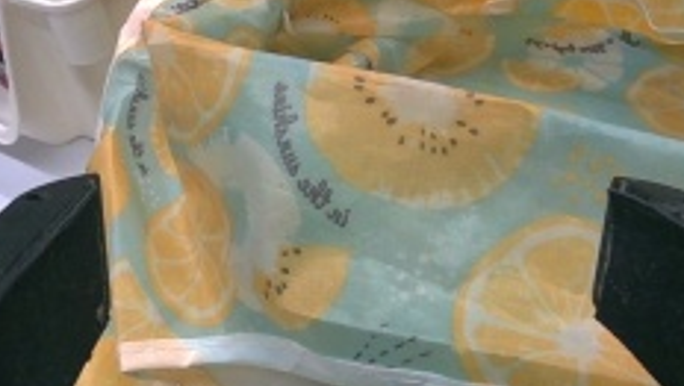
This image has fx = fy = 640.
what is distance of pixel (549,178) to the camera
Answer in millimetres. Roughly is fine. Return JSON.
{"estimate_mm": 134}
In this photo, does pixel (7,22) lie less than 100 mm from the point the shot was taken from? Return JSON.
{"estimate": false}
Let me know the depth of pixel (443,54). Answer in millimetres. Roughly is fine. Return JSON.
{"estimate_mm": 260}
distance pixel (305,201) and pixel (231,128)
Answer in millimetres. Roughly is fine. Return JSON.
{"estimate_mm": 25}
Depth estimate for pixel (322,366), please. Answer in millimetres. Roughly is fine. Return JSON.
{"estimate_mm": 142}
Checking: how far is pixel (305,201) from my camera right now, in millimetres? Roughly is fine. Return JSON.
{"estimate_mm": 142}
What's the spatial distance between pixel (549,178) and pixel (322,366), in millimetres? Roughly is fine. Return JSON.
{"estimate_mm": 63}
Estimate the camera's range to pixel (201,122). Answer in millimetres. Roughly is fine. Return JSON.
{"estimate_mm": 152}
